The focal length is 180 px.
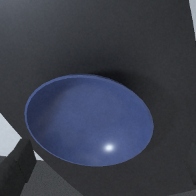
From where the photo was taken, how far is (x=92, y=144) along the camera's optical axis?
297 millimetres

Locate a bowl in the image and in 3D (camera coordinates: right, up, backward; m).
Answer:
(88,120), at (-0.014, -0.034, -0.280)

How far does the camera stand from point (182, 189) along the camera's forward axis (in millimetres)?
433

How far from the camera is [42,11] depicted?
0.187 meters

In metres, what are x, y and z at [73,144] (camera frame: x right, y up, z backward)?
(-0.042, -0.076, -0.294)

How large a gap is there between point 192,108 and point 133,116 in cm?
9.5

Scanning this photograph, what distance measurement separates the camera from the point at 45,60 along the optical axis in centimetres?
22.7

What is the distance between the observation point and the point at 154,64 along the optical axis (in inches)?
8.50

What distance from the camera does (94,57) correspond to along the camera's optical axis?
21.9cm

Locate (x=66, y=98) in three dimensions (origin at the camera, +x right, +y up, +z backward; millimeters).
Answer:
(-45, -1, -257)

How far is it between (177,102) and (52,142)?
20.2 cm

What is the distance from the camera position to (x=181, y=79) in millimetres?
225

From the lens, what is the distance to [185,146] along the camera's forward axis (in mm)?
310
